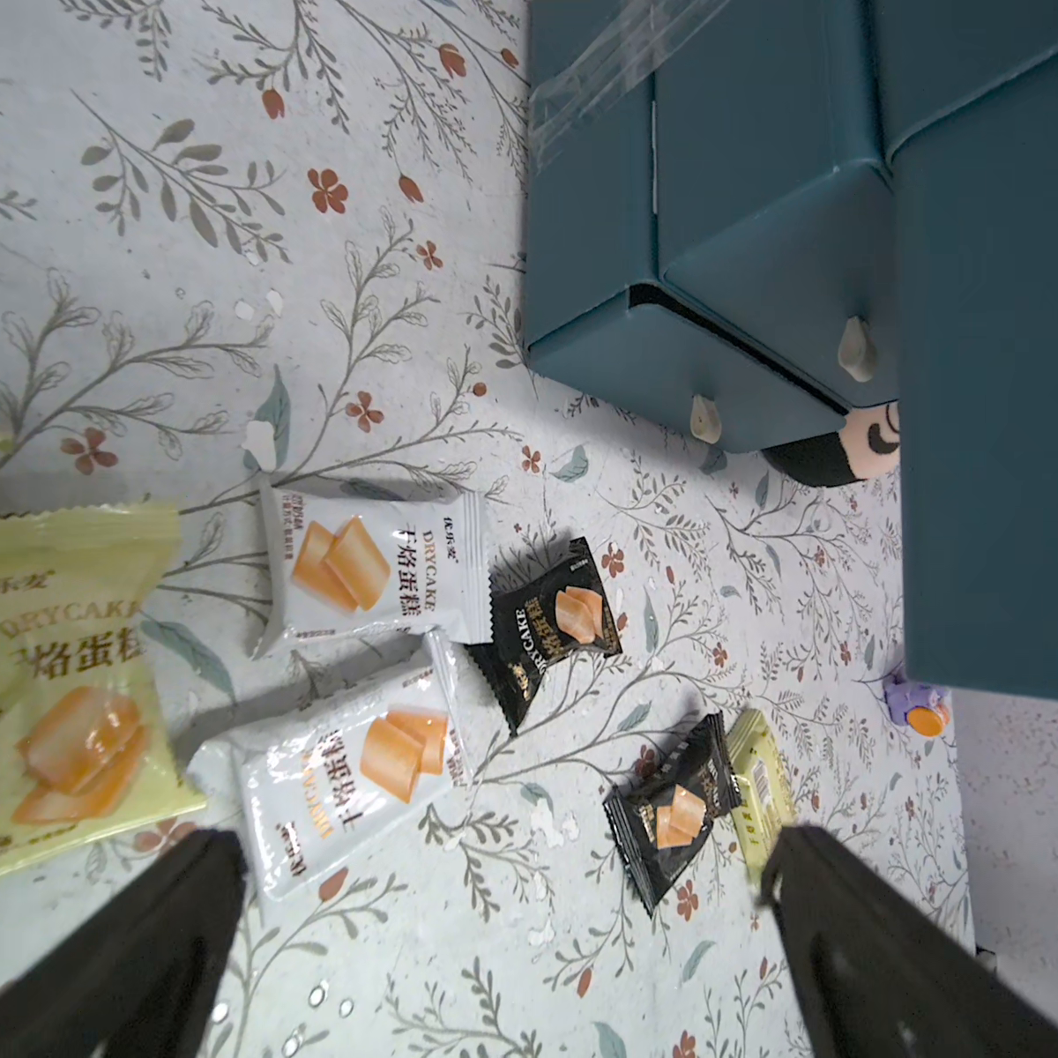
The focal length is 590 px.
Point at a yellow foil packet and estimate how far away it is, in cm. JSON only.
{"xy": [43, 585], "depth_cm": 13.2}
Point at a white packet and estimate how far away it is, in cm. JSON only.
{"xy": [372, 563], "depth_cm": 19.9}
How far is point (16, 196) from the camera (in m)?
0.16
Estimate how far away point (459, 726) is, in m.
0.22
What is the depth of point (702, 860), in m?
0.31
